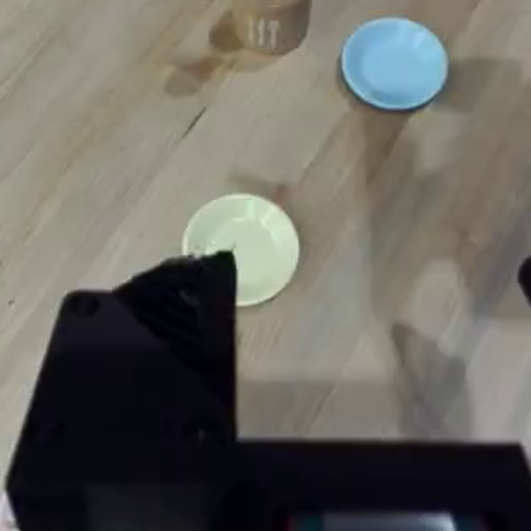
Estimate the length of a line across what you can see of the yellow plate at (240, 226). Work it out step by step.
True size ≈ 7.8 cm
Edges: (206, 205), (287, 283)
Apparent size = √((287 − 206)² + (283 − 205)²) = 112 px
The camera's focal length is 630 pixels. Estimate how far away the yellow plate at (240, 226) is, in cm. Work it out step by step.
Depth = focal length × true size ÷ apparent size = 630 × 7.8 ÷ 112 = 43.9 cm
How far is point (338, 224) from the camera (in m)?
0.441
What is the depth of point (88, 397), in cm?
11.3
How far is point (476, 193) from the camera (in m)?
0.448
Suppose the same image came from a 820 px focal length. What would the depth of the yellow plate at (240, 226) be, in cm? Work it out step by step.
Depth = focal length × true size ÷ apparent size = 820 × 7.8 ÷ 112 = 57.1 cm
